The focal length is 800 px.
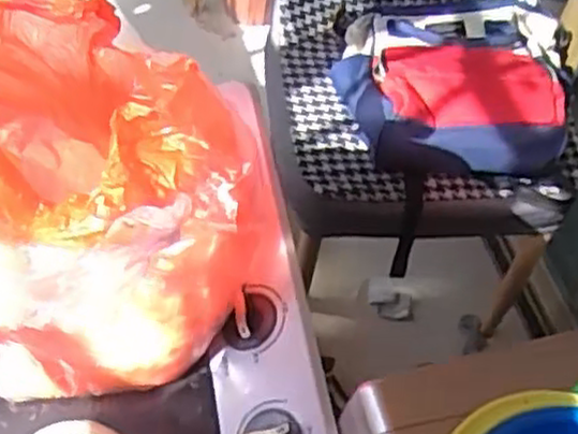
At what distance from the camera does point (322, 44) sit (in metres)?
1.308

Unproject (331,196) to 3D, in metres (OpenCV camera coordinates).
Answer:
(0.060, -0.029, 1.129)

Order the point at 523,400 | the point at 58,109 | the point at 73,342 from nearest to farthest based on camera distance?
the point at 523,400 < the point at 73,342 < the point at 58,109

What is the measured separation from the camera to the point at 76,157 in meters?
0.741

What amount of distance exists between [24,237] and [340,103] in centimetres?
63.8

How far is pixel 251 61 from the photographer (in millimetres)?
1894

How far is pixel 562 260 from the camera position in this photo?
58.72 inches

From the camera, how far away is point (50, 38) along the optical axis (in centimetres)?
68.8

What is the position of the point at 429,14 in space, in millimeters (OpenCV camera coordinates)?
(221, -319, 1281)

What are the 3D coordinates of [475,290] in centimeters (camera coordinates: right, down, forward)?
(34.4, 13.6, 149.4)

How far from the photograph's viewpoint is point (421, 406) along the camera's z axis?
55.0cm

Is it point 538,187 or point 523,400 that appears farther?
point 538,187

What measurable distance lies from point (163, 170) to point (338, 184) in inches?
19.22

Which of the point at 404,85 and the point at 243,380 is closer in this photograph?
the point at 243,380

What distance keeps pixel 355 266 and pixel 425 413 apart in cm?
101.4

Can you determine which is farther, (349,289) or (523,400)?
(349,289)

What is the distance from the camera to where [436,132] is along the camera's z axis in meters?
1.064

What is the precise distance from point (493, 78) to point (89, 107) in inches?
22.58

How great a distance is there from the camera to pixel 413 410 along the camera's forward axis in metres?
0.551

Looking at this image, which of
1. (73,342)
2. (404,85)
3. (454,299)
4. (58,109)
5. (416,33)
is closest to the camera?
(73,342)

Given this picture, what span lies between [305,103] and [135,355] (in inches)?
25.94

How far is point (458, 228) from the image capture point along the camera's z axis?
118.2 centimetres

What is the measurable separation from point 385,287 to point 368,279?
0.036 metres
